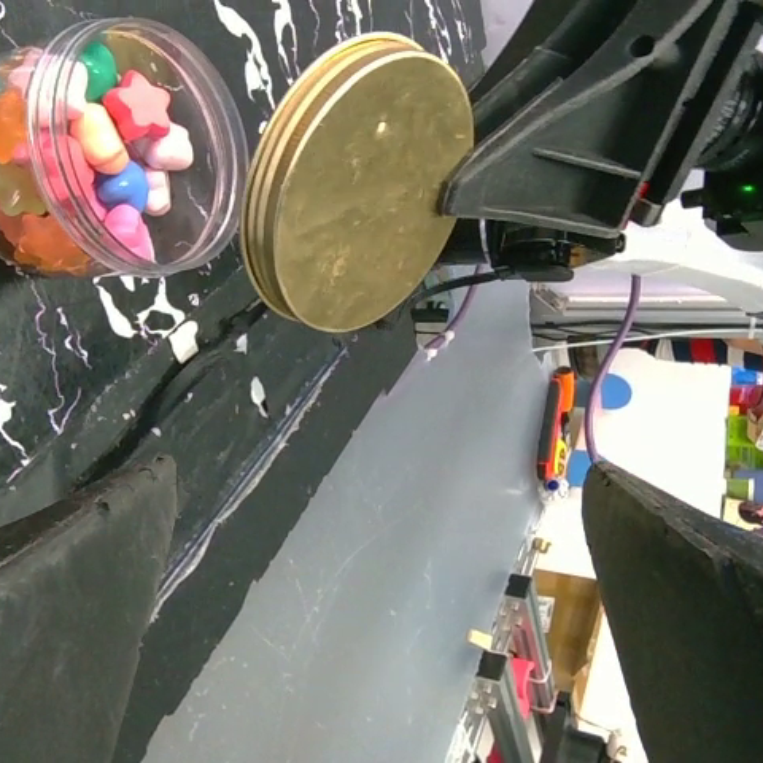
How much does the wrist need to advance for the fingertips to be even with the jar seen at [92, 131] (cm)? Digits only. 12.8
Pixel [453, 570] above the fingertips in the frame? no
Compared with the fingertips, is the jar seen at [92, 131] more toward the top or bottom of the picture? top
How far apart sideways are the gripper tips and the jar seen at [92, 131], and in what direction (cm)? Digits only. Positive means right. -9.5
